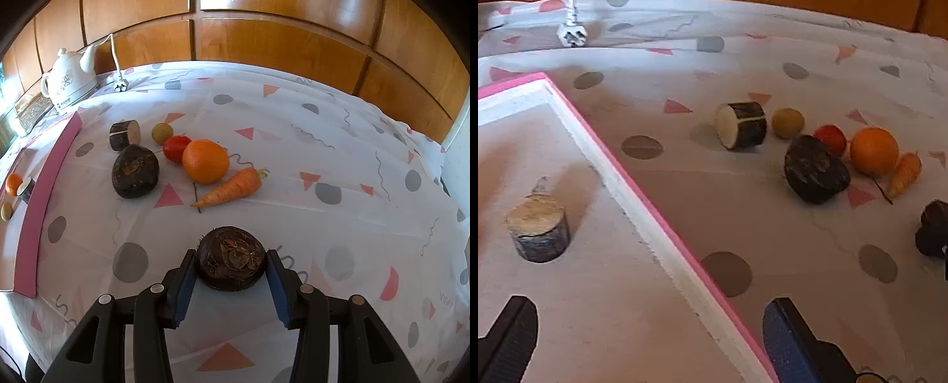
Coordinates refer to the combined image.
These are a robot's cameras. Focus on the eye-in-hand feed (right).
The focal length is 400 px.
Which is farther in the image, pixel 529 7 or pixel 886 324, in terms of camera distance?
pixel 529 7

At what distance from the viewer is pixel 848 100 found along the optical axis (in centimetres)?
39.9

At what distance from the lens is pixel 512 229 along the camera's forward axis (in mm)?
187

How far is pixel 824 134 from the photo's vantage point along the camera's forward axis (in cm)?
30.8

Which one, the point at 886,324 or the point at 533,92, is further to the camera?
the point at 533,92

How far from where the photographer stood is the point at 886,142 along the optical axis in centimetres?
29.4

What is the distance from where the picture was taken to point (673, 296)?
0.199 m

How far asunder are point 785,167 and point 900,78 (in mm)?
284

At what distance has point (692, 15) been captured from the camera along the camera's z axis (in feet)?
1.585

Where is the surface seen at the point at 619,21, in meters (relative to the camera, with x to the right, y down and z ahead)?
(-0.116, -0.225, 0.476)

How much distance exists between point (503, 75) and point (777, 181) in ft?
0.912

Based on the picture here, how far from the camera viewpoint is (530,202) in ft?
0.661

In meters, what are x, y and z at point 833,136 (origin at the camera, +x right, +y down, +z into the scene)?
(0.098, -0.044, 0.307)

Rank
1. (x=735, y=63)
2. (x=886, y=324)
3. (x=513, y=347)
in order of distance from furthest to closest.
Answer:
(x=735, y=63) → (x=886, y=324) → (x=513, y=347)

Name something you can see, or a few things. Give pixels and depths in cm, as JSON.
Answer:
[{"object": "wood slice", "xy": [539, 230], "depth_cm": 19.0}, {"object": "pink-rimmed tray", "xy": [685, 257], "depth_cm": 18.6}]

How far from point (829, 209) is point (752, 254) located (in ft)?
0.246

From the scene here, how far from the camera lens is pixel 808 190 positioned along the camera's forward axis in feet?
0.868

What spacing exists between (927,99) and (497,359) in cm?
49.8
